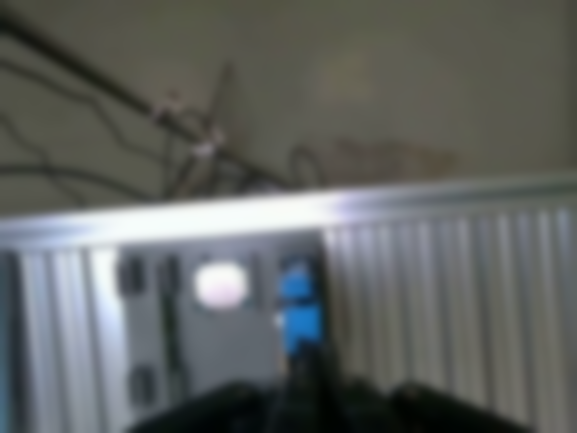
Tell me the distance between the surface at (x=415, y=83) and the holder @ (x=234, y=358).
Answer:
Approximately 111.3 cm.
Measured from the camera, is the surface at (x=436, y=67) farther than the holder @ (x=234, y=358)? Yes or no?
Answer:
Yes.
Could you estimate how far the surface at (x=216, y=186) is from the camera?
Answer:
113.9 cm, roughly.
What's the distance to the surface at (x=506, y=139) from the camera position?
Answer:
Roughly 115.6 cm.
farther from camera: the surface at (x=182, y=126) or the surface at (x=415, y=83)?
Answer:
the surface at (x=415, y=83)
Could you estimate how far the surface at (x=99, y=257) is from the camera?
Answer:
Depth: 35.9 cm.
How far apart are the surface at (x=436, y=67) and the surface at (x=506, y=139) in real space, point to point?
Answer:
It's about 33.0 cm.
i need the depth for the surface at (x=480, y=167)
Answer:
Roughly 116.0 cm from the viewpoint.
